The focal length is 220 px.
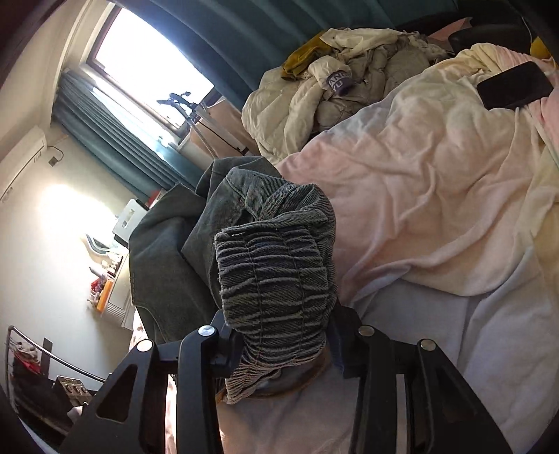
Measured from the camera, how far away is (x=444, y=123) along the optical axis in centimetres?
18.9

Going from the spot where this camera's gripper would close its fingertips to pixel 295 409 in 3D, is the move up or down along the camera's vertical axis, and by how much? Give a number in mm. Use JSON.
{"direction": "down", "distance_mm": 134}

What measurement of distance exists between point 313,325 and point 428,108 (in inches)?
12.34

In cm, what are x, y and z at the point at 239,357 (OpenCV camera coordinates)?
(-2.0, 5.4, 8.2)

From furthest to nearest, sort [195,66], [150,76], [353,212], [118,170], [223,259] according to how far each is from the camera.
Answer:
[118,170] → [150,76] → [195,66] → [353,212] → [223,259]

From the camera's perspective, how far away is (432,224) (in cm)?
16.6

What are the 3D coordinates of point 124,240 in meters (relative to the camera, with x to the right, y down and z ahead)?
(-0.946, 0.035, 1.011)

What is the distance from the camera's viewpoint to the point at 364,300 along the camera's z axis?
178 millimetres

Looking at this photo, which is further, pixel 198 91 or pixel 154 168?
pixel 154 168

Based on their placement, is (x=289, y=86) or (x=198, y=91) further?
(x=198, y=91)

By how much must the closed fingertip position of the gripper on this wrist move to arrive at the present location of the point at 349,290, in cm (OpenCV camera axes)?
(6.1, 1.6, 6.2)

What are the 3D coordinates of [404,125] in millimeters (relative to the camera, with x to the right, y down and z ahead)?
(166, -149, 232)

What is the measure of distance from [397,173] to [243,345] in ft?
0.739

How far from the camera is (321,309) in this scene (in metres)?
0.097

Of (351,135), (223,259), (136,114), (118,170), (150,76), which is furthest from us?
(118,170)

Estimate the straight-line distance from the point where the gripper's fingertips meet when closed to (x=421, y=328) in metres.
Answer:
0.118

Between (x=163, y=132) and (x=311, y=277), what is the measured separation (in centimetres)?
182.7

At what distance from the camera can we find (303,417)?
0.146 m

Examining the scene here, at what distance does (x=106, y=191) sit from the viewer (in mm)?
1440

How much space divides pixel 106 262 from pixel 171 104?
1269 mm

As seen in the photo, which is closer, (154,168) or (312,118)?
(312,118)

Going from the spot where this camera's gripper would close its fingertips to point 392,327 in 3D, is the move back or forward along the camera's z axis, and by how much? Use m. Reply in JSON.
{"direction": "forward", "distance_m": 0.022}

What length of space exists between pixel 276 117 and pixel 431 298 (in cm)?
85.7

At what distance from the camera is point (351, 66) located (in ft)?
1.812

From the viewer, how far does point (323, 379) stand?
0.530 ft

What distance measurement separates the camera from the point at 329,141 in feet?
1.060

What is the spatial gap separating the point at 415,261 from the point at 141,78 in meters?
1.926
